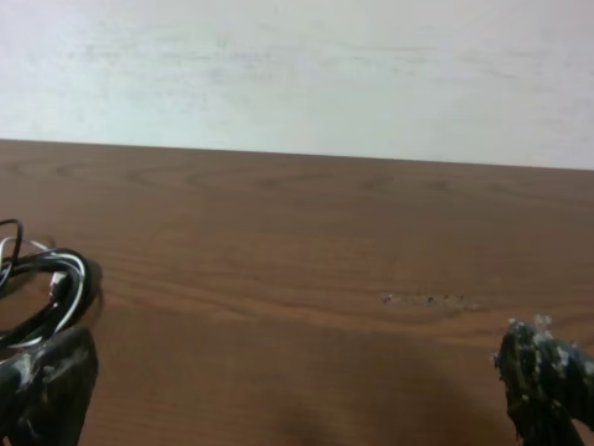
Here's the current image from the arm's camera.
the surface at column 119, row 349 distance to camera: 0.301 m
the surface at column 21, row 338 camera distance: 0.291 m
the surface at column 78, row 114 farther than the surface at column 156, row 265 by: 0.247 m
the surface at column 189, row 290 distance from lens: 0.356 m
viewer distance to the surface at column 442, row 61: 0.513 m
